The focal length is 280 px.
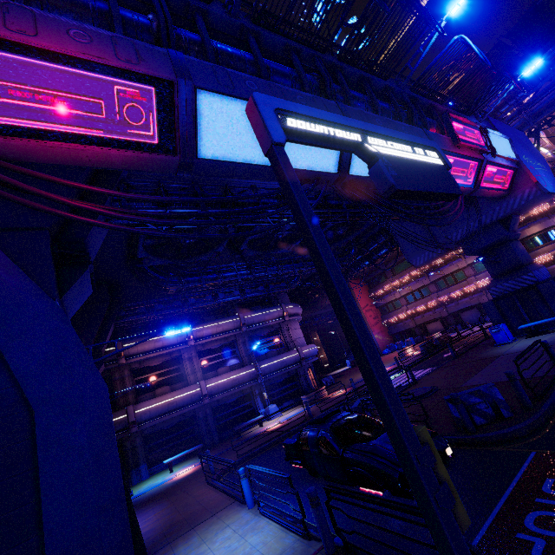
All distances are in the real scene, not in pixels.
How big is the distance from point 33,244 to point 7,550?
5.43 m

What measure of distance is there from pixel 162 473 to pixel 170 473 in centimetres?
163

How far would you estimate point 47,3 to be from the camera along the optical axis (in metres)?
5.14

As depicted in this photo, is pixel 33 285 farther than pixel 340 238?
No

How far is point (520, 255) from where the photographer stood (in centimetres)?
1861

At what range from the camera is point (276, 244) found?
20938mm

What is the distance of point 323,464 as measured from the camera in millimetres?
7922

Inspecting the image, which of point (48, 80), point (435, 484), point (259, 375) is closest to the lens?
point (435, 484)

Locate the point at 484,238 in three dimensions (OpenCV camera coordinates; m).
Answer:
(14.44, -2.69, 19.38)

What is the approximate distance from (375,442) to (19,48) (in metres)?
10.4

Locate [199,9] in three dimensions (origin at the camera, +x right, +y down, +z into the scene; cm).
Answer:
(-196, -668, 693)

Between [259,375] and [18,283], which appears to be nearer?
[18,283]

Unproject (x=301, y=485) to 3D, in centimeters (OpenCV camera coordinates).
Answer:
(79, 691, 923)

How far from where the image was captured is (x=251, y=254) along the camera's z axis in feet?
65.1

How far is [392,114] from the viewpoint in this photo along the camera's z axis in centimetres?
1110

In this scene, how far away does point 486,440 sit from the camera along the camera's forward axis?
7434mm

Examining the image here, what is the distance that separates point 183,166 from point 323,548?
8511 millimetres

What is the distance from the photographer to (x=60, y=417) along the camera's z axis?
3.75m

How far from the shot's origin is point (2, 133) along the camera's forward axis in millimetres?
4523

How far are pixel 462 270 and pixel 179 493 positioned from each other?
37.0 meters

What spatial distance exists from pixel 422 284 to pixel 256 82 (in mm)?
38356

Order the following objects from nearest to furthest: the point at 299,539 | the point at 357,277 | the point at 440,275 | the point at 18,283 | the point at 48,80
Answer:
the point at 18,283
the point at 48,80
the point at 299,539
the point at 440,275
the point at 357,277

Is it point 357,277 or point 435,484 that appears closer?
point 435,484
